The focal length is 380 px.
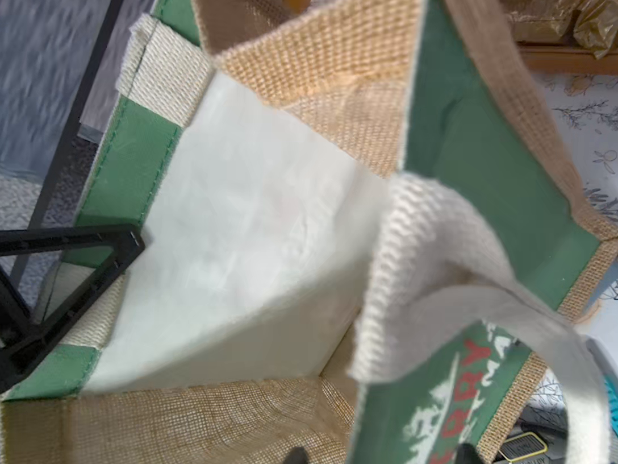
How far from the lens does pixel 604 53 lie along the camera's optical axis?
243 millimetres

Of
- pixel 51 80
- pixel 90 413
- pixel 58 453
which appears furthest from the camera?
pixel 51 80

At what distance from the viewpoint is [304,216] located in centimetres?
22.2

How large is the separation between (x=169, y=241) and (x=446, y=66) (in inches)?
7.99

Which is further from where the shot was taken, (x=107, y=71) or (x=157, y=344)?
(x=107, y=71)

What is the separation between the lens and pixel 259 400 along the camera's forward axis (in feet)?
0.932

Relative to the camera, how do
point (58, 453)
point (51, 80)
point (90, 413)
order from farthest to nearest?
1. point (51, 80)
2. point (90, 413)
3. point (58, 453)

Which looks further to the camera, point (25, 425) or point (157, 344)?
point (157, 344)

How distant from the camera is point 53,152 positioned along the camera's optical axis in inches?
20.19

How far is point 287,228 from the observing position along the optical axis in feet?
0.746

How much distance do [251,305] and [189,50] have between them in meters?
0.137

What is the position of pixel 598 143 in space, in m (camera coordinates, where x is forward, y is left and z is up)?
(0.260, -0.221, 0.063)

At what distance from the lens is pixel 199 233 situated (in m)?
0.236

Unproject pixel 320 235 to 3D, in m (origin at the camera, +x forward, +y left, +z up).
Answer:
(0.225, -0.008, -0.002)

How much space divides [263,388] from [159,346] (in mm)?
83

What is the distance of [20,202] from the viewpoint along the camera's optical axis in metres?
0.510

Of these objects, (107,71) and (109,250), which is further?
(107,71)

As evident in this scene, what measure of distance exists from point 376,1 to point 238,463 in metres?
0.240

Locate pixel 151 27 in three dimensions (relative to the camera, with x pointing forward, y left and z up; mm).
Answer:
(190, 68, 85)

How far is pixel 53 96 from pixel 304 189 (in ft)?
1.350

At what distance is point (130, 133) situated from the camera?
0.693 feet

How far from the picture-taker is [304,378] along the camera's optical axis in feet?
1.039

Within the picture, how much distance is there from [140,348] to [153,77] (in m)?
0.147
